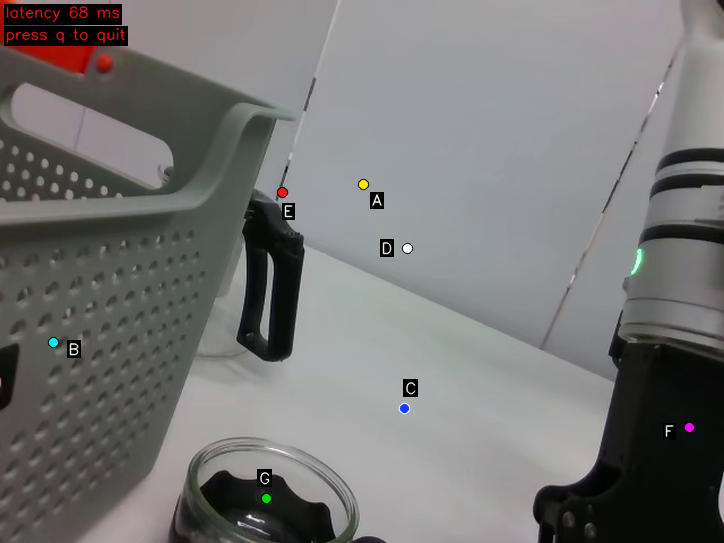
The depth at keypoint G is 31.8 centimeters.
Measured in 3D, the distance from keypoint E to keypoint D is 18.8 centimeters.
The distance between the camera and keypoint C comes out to 52.9 centimeters.
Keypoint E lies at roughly 93.6 centimeters from the camera.
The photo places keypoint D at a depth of 89.8 centimeters.
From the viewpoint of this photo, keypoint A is 90.2 centimeters away.
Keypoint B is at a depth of 21.2 centimeters.
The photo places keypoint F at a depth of 26.1 centimeters.
